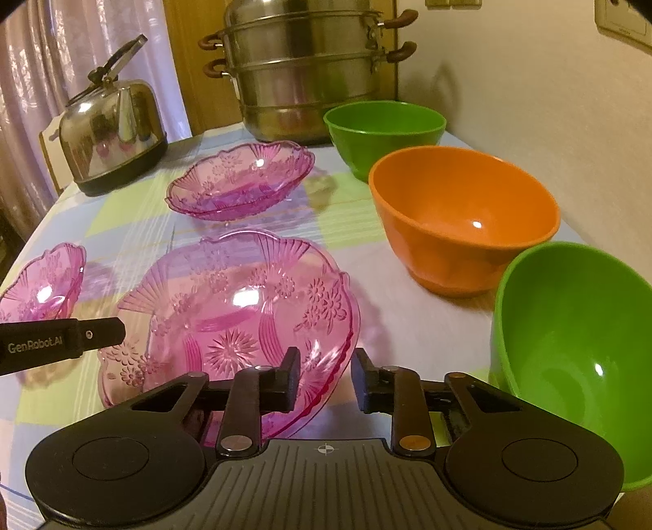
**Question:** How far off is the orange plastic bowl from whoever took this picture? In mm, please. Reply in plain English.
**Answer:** The depth is 259 mm.

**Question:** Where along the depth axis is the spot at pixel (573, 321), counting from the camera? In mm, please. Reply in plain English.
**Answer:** Somewhere near 154 mm.

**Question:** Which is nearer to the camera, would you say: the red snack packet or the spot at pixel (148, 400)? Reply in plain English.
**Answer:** There isn't a red snack packet in this view.

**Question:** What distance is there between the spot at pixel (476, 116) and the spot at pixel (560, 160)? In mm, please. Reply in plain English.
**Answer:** About 190 mm, straight-line.

